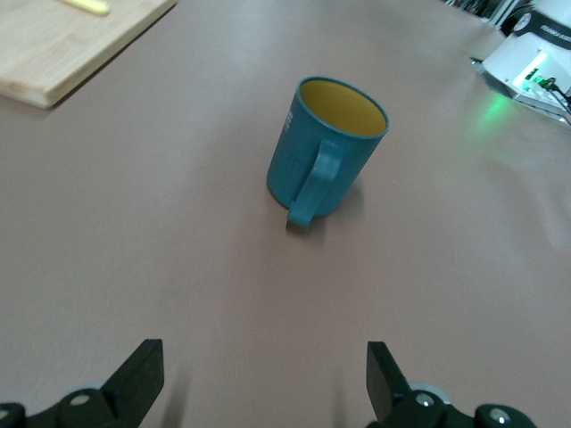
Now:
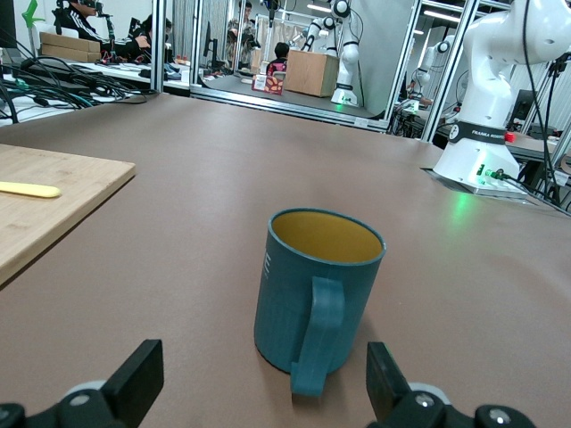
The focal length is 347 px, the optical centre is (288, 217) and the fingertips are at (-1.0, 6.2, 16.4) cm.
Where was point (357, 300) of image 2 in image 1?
[353, 165]
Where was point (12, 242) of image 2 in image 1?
[75, 54]
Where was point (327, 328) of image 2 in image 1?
[322, 180]
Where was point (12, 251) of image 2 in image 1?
[77, 63]
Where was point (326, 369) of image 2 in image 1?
[315, 208]
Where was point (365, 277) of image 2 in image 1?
[364, 149]
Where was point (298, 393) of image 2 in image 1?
[291, 221]
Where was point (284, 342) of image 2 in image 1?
[289, 184]
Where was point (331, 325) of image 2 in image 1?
[325, 178]
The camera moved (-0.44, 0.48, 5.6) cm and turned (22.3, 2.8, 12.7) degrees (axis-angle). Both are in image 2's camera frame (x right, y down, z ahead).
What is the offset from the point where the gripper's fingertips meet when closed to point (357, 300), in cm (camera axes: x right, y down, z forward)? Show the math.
In image 1: (353, 165)
Lens distortion: small
Corrected for the turn = (353, 165) rotated by (-22.3, -2.8, -12.7) degrees = (338, 289)
Parallax in x = 338 - 357 = -19 px
Pixels from centre = 338 - 288 = 50 px
Depth = (focal length · move right - pixels from centre · move ahead) / parallax = (347 · (-0.44) - 50 · 5.6) / (-19) = (-152.68 - 280) / (-19) = -432.68 / (-19) = 22.8 cm
Right of the camera = (x - centre x) · depth / focal length = (357 - 288) · 22.8 / 347 = 4.5 cm
Down from the camera = (y - centre y) · depth / focal length = (300 - 217) · 22.8 / 347 = 5.5 cm
From the fingertips = (right, down, depth) - fingertips = (4.5, 5.5, 22.8) - (-1.0, 6.2, 16.4) = (5.5, -0.7, 6.4) cm
Between the fingers? no
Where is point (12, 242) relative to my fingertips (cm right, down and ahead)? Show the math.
In image 1: (75, 54)
Lens distortion: small
Corrected for the turn = (75, 54) rotated by (-22.3, -2.8, -12.7) degrees = (53, 245)
Parallax in x = 53 - 12 = 41 px
Pixels from centre = 53 - 288 = -235 px
Depth = (focal length · move right - pixels from centre · move ahead) / parallax = (347 · (-0.44) - (-235) · 5.6) / 41 = (-152.68 - (-1316)) / 41 = 1163.32 / 41 = 28.4 cm
Right of the camera ≈ -22.8 cm
Down from the camera ≈ 2.1 cm
From the fingertips = (right, down, depth) - fingertips = (-22.8, 2.1, 28.4) - (-1.0, 6.2, 16.4) = (-21.8, -4.1, 12.0) cm
Between the fingers? no
